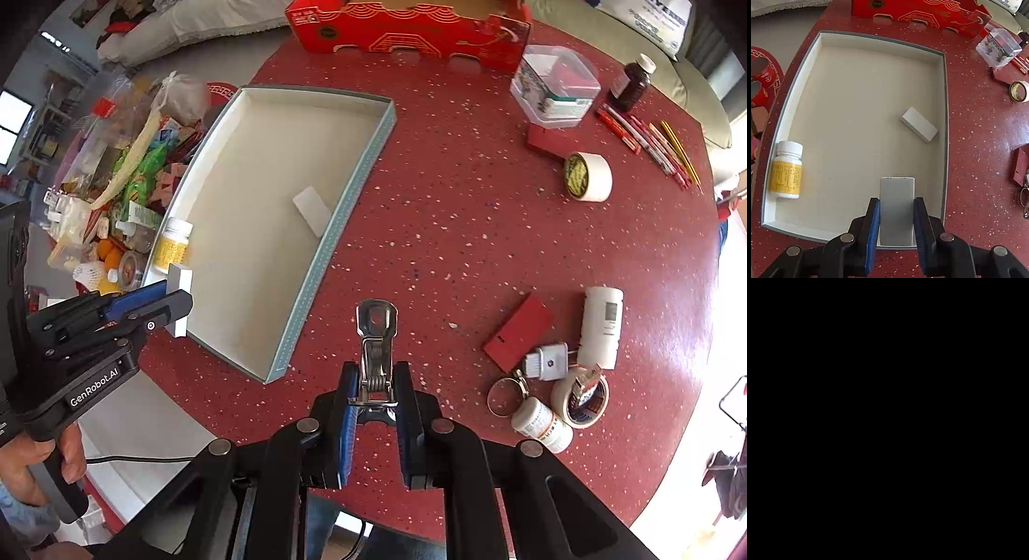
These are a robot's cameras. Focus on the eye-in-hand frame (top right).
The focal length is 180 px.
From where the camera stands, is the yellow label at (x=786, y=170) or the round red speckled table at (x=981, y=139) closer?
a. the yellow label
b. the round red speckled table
a
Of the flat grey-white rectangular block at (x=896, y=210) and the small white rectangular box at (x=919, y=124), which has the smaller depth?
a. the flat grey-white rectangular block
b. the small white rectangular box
a
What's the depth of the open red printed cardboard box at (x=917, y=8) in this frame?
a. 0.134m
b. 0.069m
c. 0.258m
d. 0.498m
c
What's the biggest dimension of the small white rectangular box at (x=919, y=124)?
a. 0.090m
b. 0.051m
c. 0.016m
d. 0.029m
b
